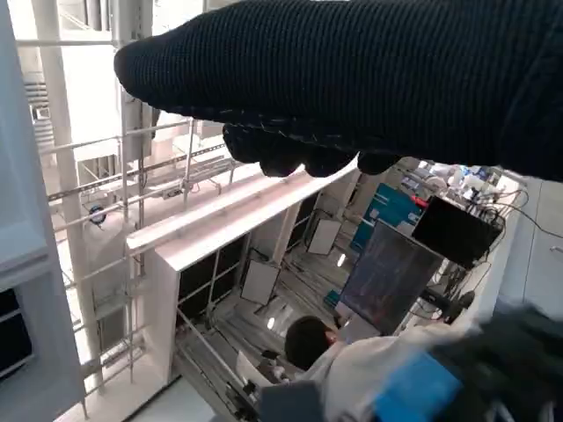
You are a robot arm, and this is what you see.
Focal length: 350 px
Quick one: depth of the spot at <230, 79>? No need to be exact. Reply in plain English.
0.07 meters from the camera.
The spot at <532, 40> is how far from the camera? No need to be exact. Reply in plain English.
It's about 0.05 meters away.
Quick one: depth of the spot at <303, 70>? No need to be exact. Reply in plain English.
0.06 meters or so.
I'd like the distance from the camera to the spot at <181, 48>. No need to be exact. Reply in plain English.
The spot at <181, 48> sits about 0.07 meters away.
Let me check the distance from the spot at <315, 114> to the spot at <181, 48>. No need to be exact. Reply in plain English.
roughly 0.03 meters
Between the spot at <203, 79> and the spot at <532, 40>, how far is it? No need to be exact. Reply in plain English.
Roughly 0.06 meters.
